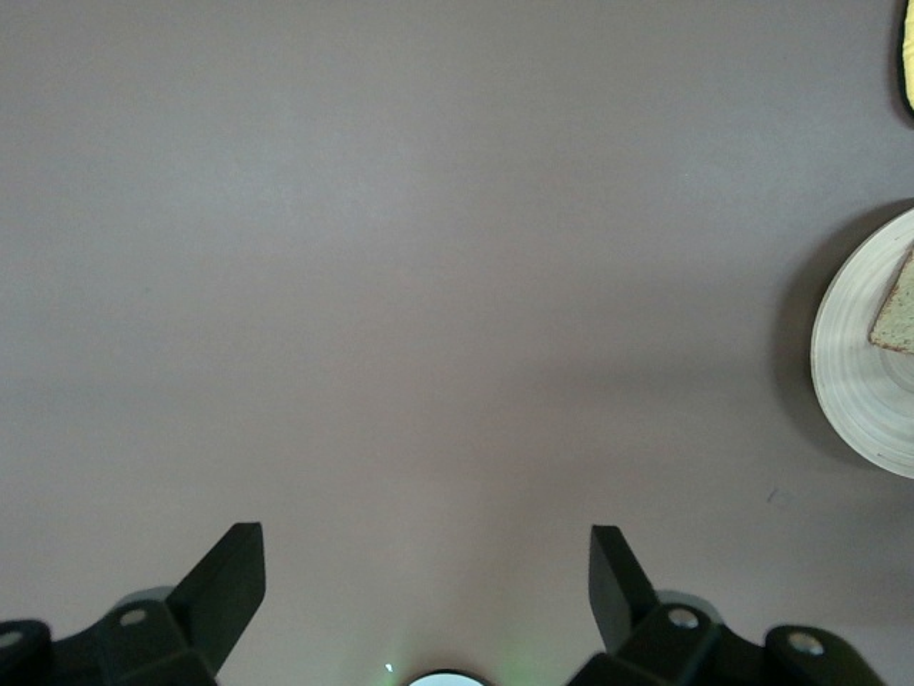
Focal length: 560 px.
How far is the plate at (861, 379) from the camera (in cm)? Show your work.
True size ≈ 22.7 cm
Edges: (862, 243), (862, 455)
Apparent size = 455 − 243 = 212 px
Depth = focal length × true size ÷ apparent size = 560 × 22.7 ÷ 212 = 60.0 cm
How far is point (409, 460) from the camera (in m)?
0.653
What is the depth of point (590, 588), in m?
0.148
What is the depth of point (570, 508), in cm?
65.7
